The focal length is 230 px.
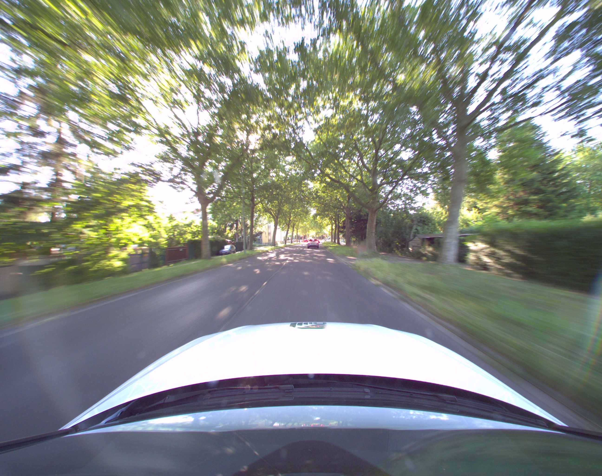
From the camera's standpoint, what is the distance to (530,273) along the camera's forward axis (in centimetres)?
1069

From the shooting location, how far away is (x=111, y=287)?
7149mm

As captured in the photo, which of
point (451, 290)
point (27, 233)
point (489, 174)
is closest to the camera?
point (451, 290)

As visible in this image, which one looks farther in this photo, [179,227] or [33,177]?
[179,227]

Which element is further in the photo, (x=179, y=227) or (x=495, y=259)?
(x=179, y=227)

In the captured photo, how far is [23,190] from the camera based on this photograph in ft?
42.1

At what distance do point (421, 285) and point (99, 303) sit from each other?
840 centimetres

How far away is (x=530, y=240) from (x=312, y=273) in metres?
10.4

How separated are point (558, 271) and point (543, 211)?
26.7 m

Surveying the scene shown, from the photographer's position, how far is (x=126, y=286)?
726 centimetres

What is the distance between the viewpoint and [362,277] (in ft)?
28.5

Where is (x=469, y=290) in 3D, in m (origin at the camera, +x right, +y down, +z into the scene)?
(4.02, 1.30, 5.51)

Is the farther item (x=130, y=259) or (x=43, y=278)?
(x=130, y=259)

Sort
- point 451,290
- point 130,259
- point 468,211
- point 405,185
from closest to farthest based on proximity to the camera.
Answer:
point 451,290
point 130,259
point 405,185
point 468,211

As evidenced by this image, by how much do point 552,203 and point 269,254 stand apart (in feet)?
113

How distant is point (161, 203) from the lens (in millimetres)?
17102

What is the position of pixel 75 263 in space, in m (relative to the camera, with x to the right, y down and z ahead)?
(-13.31, 1.53, 13.06)

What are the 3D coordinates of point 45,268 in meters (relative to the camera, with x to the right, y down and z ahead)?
(-13.62, 1.63, 11.81)

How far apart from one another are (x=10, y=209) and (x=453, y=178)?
2020cm

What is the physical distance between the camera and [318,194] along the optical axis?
109 feet

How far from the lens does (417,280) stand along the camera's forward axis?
6.57 metres

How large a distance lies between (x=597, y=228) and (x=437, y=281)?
7162mm

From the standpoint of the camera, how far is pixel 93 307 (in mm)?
5420
